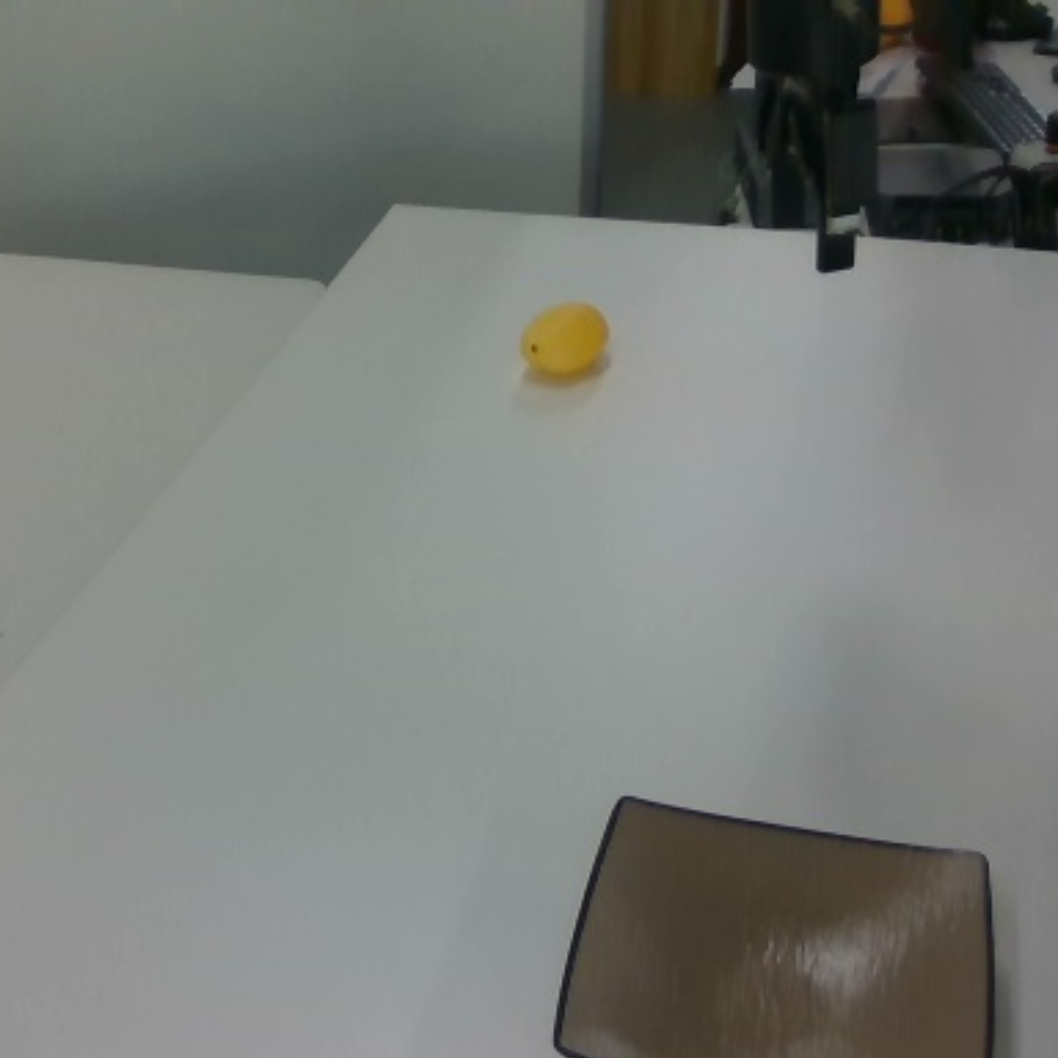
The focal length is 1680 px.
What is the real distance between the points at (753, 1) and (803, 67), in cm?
5.1
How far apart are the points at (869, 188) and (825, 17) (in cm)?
9.9
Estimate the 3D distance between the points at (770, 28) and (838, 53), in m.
0.042
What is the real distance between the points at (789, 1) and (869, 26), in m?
0.050
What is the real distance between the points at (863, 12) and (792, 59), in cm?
4.5
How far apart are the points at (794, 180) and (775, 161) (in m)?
0.020
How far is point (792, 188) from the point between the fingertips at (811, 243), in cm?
4.9
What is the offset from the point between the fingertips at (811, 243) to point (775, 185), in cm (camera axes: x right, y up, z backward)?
-1.6, 4.3, -2.3
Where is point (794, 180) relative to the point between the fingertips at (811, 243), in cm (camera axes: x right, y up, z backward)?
-0.4, 4.7, -2.2
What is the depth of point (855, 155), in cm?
96.7
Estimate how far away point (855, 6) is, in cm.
95.8
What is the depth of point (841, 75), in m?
0.976
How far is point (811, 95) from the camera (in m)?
0.991
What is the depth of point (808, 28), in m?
0.965
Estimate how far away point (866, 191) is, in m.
0.979
